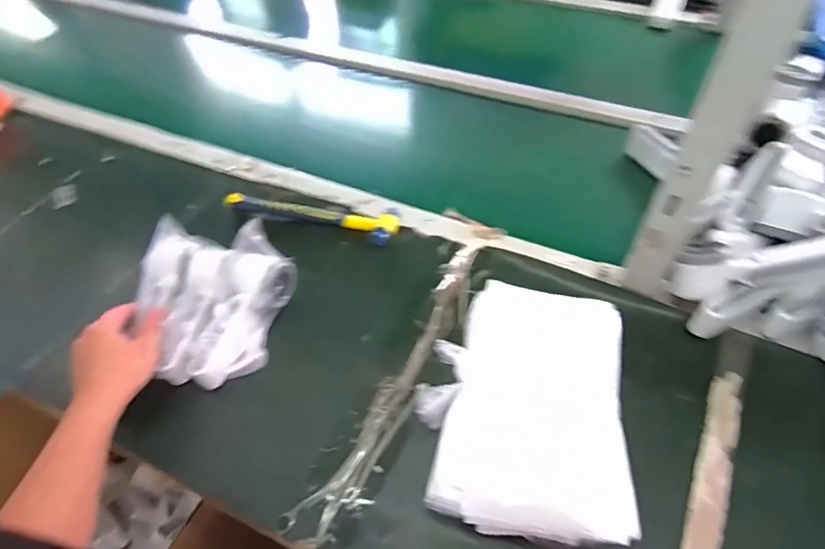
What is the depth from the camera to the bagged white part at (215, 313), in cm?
56.2
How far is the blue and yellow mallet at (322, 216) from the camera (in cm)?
68.5
